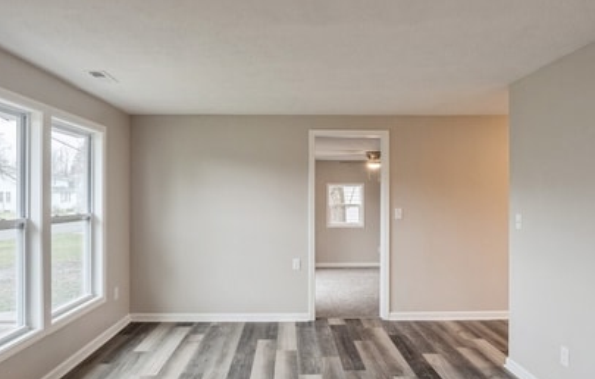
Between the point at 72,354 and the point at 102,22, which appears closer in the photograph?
the point at 102,22

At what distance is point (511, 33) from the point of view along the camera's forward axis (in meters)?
2.43

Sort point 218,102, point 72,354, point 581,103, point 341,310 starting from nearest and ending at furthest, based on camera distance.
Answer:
point 581,103
point 72,354
point 218,102
point 341,310

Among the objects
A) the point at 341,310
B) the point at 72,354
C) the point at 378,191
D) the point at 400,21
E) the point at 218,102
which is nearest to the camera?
the point at 400,21

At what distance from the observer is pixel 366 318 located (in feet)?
16.7

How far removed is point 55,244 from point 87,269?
2.38 ft

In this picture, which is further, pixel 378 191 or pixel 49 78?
pixel 378 191

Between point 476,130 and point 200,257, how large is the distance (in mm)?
3477

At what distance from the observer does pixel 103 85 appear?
3582 mm

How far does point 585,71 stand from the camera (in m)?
2.68

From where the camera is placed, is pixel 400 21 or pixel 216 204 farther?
pixel 216 204

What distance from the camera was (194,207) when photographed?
4927 millimetres

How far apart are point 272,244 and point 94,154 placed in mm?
2084

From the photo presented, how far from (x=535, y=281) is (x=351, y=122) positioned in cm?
252

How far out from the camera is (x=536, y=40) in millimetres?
2554

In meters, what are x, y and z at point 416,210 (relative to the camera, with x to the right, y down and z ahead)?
(1.35, 0.24, 4.98)

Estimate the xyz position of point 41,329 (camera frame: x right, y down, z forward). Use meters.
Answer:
(-1.83, 1.00, 3.11)

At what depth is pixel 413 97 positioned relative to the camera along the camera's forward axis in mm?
4055

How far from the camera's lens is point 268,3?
201cm

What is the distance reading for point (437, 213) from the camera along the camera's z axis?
196 inches

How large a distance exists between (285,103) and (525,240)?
8.03 feet

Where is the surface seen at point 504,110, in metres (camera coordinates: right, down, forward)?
(2.26, -0.86, 4.75)

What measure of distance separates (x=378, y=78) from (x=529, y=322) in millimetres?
2184
